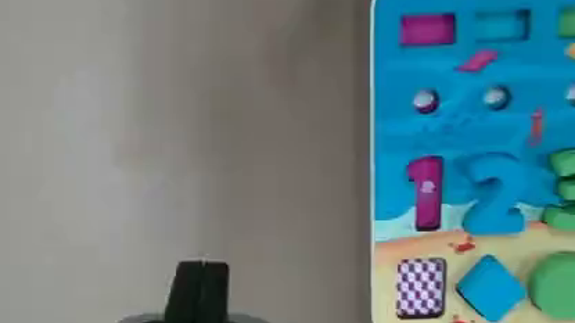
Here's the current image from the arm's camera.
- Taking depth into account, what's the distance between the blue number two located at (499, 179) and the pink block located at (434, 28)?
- 7.7 cm.
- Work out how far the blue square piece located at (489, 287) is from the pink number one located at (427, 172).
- 6.8 cm.
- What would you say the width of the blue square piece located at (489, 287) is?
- 2.8 cm.
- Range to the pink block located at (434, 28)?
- 24.1 cm.
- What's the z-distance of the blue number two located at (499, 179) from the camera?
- 25.0 cm.
